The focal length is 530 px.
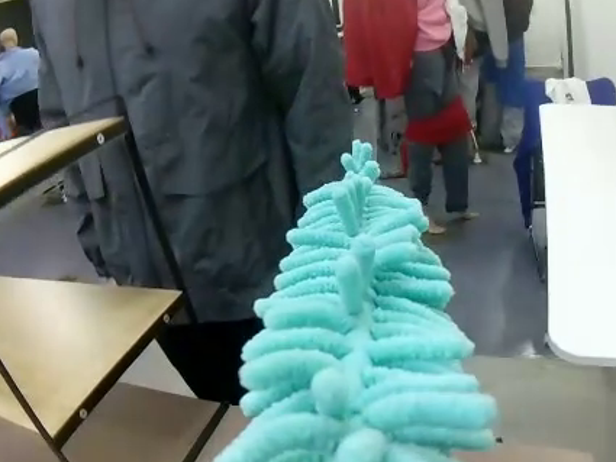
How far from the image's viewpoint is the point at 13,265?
3119 millimetres

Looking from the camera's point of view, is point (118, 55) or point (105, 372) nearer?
point (105, 372)

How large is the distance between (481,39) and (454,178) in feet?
3.221

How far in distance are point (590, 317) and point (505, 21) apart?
8.528ft

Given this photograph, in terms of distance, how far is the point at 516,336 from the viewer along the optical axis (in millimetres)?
1743

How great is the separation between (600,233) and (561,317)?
244 millimetres

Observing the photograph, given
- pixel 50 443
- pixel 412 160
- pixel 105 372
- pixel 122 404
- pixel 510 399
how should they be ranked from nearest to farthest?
1. pixel 50 443
2. pixel 105 372
3. pixel 122 404
4. pixel 510 399
5. pixel 412 160

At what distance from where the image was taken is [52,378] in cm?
41.2

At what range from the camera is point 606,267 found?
2.199 feet

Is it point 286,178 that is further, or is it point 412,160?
point 412,160

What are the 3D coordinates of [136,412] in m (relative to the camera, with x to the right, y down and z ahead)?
(-0.213, 0.218, 0.592)

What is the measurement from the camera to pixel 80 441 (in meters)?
0.557

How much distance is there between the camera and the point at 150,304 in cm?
49.1

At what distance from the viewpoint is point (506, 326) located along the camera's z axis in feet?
5.917

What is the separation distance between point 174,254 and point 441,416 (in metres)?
0.663

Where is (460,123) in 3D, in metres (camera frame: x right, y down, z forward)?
(0.683, -0.496, 2.276)

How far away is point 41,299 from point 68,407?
0.732ft

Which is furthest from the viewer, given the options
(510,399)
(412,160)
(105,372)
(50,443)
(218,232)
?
(412,160)

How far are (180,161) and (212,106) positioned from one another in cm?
8.4

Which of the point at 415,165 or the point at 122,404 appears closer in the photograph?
the point at 122,404

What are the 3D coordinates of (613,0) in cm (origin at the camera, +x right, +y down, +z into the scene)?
(186.9, -149.6, 265.8)

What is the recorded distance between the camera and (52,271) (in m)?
2.903

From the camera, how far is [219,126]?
662mm
